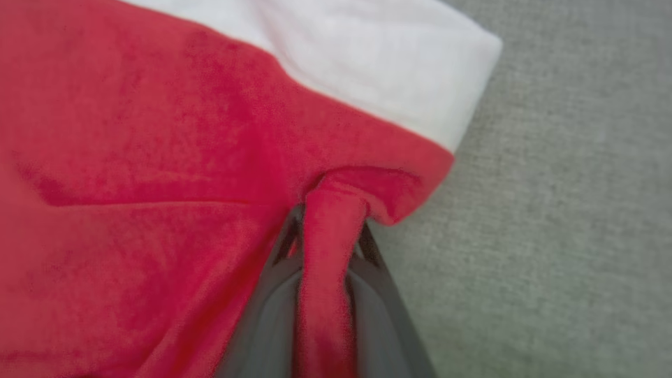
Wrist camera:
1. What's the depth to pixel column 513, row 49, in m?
0.112 m
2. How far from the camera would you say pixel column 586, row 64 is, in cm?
10.7 cm
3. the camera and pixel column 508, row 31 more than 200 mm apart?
No
